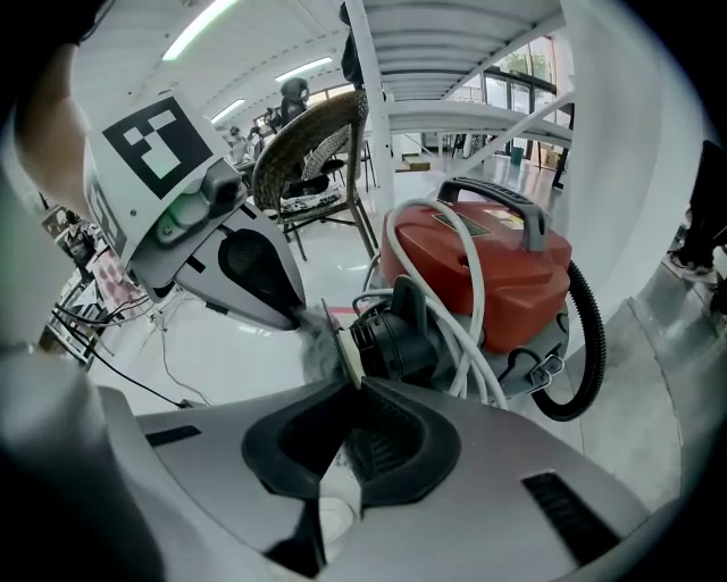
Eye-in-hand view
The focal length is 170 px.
How far do you reckon the spot at pixel (x=433, y=334) is from the black inlet port near (x=393, y=337)?
Answer:
3.0 centimetres
Which one is closer up, the spot at pixel (x=327, y=151) or the black inlet port near (x=393, y=337)?
Answer:
the black inlet port near (x=393, y=337)
Depth comparison between the spot at pixel (x=300, y=142) and the spot at pixel (x=433, y=334): which is farther?
Answer:
the spot at pixel (x=300, y=142)
